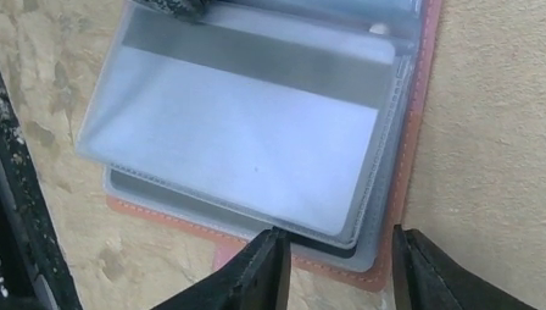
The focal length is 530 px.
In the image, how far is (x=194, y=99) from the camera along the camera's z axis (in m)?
0.16

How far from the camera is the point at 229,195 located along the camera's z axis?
15.6 cm

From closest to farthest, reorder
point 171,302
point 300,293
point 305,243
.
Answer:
point 171,302
point 305,243
point 300,293

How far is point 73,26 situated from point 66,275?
10.3 cm

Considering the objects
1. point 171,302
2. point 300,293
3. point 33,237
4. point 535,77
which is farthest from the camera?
point 33,237

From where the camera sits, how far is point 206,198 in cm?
16.0

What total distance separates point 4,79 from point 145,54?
0.08 m

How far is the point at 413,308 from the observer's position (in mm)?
109

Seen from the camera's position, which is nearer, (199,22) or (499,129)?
(499,129)

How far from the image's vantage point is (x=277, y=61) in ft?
0.50

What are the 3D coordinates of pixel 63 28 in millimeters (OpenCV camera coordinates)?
(-75, -46, 200)

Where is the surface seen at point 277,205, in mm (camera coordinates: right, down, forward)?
(2, 14, 150)

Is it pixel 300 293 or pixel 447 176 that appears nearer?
pixel 447 176

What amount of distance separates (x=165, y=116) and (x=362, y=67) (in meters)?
0.06

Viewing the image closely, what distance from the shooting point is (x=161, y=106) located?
6.55 inches

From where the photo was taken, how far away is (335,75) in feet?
0.47

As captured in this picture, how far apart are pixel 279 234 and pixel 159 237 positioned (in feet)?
0.27

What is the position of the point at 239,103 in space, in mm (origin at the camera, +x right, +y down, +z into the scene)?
(-9, -15, 156)

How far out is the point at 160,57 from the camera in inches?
6.58

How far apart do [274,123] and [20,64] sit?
4.63 inches

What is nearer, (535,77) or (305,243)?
(535,77)

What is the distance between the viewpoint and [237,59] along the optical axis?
0.16 meters
